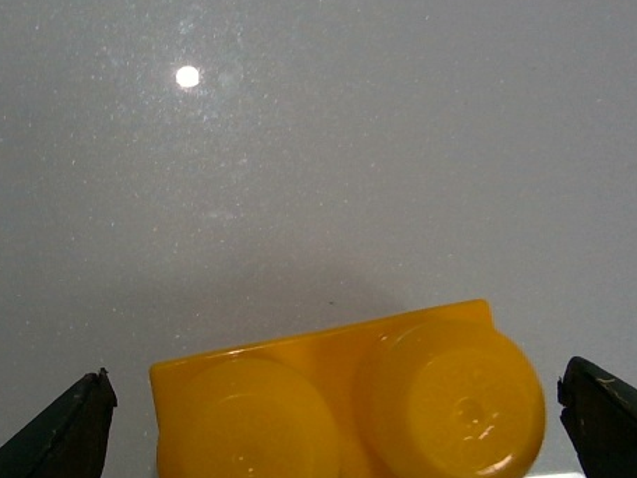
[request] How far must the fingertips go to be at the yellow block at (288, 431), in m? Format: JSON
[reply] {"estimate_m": 0.024}
